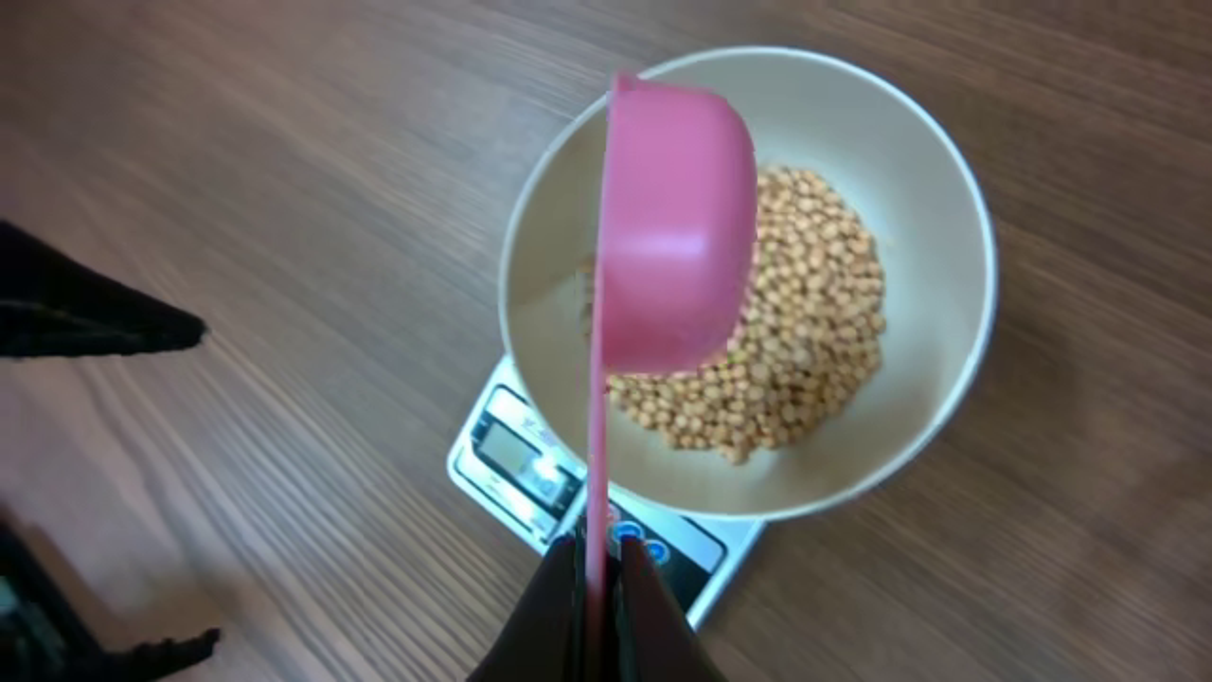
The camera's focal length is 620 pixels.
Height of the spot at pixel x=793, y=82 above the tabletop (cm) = 9.1
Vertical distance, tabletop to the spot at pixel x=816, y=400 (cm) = 4.6
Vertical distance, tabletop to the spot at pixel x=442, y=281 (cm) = 0.0
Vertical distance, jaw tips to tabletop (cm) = 21.7
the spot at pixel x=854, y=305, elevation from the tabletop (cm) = 4.9
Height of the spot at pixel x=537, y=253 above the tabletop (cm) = 8.7
